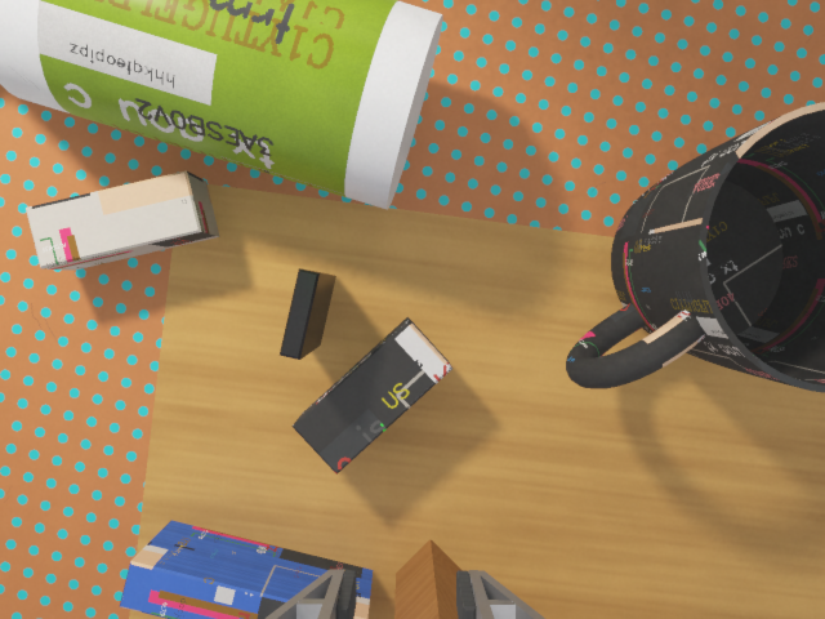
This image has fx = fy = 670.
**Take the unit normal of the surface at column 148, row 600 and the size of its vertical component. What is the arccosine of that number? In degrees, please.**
approximately 0 deg

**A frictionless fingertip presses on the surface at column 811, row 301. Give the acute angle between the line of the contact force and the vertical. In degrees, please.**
approximately 85 deg

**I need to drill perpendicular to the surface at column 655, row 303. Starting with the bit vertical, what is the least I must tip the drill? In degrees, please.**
approximately 88 deg

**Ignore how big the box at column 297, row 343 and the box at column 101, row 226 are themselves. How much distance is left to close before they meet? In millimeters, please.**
approximately 42 millimeters

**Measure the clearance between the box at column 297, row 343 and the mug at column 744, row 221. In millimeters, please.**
approximately 87 millimeters

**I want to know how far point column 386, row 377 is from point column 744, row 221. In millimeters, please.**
approximately 156 millimeters

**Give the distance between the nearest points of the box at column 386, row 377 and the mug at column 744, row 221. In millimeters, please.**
approximately 40 millimeters

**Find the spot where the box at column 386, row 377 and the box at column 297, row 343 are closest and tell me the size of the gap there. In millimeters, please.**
approximately 15 millimeters

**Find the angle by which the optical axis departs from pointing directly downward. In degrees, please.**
approximately 2 deg

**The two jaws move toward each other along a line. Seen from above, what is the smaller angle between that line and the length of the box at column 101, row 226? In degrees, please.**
approximately 13 deg

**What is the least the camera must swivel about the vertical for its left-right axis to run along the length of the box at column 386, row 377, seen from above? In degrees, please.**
approximately 42 deg

